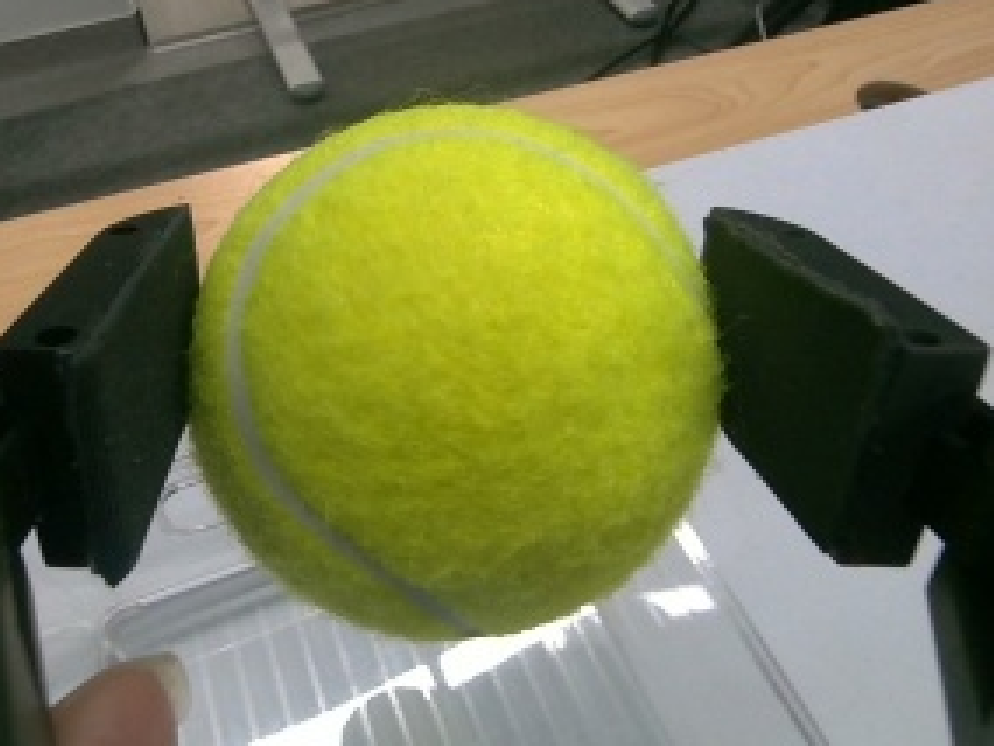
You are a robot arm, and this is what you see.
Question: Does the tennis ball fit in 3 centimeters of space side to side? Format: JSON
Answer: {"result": false}

